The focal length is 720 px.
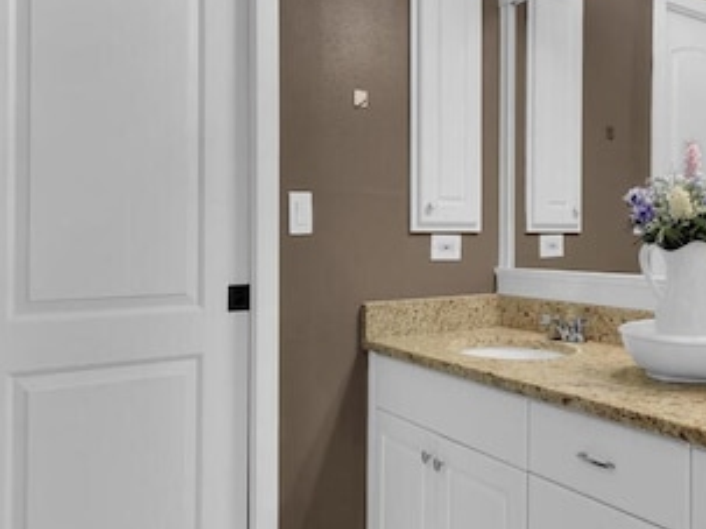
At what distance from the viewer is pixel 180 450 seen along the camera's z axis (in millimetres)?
2075

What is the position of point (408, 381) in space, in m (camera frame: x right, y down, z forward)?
(0.17, 0.32, 2.05)

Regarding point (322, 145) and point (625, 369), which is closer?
point (625, 369)

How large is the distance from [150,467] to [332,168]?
0.93 m

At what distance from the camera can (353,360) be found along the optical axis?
225 cm

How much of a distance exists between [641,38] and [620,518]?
1.39m

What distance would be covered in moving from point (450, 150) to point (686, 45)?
811mm

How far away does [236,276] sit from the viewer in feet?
6.92

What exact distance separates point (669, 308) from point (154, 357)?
131cm

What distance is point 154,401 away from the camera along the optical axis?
2.04 metres

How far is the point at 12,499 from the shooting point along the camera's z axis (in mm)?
1918

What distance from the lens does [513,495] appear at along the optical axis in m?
1.60

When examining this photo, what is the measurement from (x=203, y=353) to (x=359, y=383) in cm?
47

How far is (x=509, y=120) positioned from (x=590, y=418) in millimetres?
1315

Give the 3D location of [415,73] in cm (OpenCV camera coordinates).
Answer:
(21, -61, 228)

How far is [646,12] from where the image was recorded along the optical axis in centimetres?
196

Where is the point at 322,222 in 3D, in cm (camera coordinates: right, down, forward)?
(-7, -13, 218)

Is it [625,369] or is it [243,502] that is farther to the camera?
[243,502]

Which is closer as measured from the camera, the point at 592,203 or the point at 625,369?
the point at 625,369

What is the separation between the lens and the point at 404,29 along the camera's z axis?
7.44 feet

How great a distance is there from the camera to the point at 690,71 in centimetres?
182
